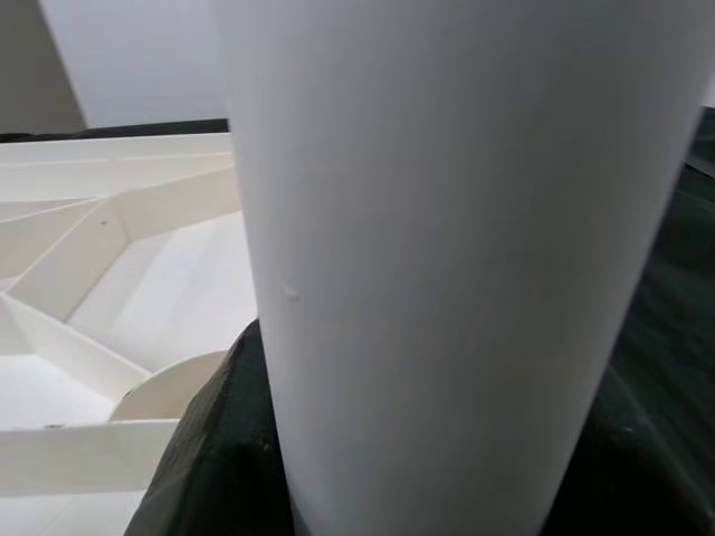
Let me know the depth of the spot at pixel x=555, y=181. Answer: 43 mm.
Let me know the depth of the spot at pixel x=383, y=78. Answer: 40 mm.
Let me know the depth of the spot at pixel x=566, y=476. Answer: 61 mm.
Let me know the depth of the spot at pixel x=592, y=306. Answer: 53 mm.
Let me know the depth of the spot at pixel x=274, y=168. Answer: 49 mm.
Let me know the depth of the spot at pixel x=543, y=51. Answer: 38 mm.
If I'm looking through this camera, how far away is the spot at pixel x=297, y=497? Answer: 61 mm.
